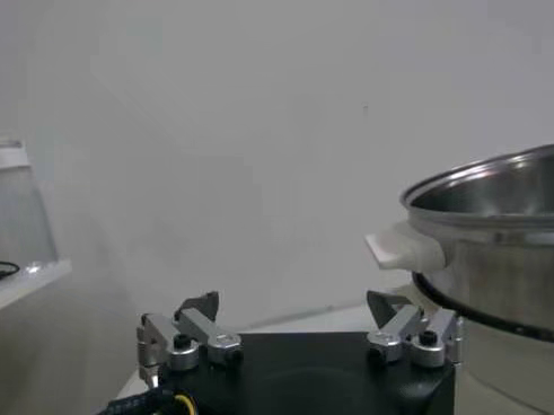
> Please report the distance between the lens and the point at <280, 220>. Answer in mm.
638
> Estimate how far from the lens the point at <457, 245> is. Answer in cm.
24.3
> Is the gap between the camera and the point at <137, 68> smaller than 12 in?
No
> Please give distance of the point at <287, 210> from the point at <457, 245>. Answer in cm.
40.6
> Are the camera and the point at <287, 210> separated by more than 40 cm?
Yes
